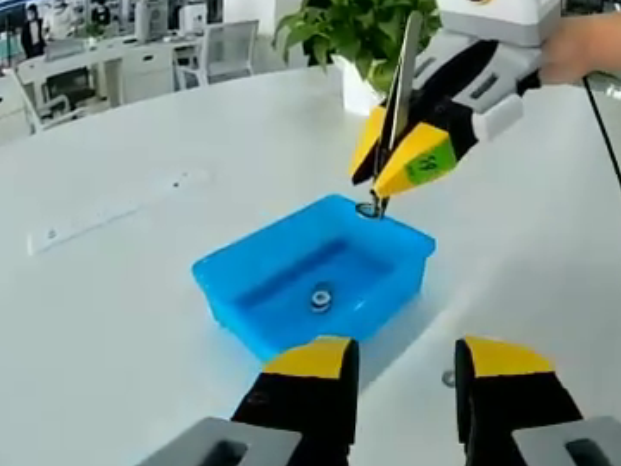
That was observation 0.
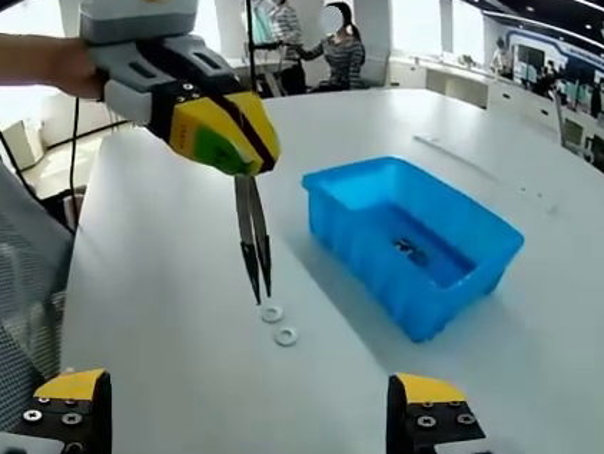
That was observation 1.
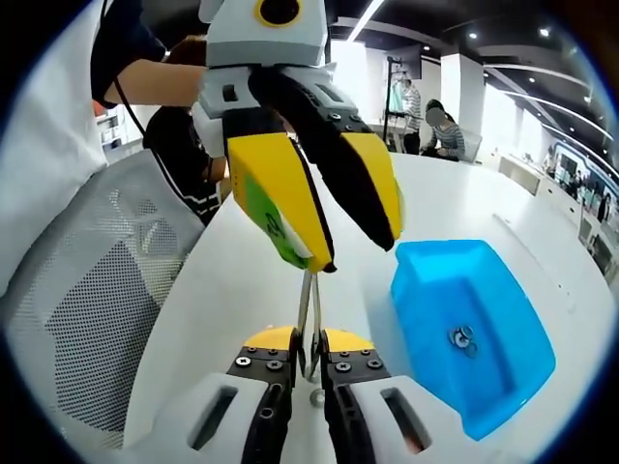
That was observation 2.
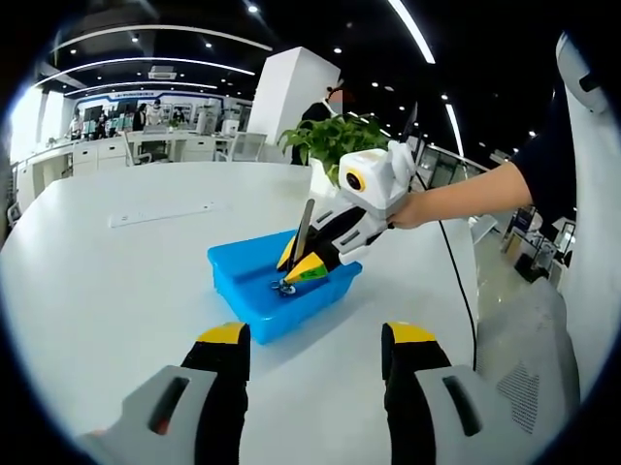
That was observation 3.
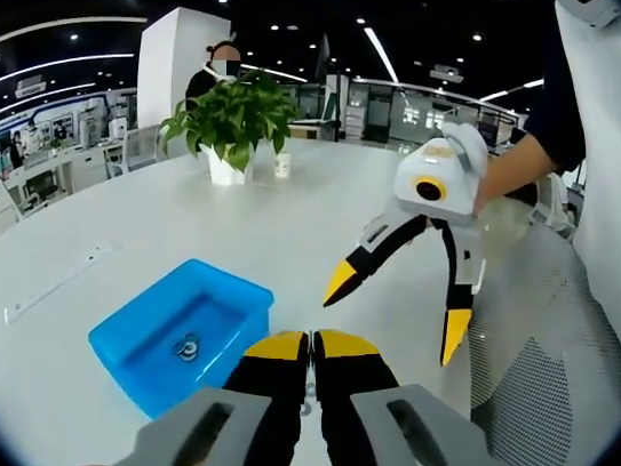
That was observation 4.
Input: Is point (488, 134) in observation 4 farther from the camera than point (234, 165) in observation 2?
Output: Yep
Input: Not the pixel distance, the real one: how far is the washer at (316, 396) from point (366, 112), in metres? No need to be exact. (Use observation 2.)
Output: 4.18
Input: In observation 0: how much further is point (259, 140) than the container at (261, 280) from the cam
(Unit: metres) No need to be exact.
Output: 0.31
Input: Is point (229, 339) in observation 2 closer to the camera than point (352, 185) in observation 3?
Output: Yep
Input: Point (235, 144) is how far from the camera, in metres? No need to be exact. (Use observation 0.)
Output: 0.63
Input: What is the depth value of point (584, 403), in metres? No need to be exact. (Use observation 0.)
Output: 0.19
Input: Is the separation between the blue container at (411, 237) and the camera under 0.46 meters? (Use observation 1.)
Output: Yep
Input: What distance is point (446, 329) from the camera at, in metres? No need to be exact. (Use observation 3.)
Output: 0.25
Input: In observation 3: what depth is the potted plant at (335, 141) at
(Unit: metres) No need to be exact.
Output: 0.61
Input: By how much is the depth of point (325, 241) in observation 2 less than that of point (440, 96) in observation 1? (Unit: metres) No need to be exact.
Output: 0.92
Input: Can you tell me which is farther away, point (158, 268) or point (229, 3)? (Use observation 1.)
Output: point (229, 3)
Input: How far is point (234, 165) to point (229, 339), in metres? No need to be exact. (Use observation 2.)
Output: 0.14
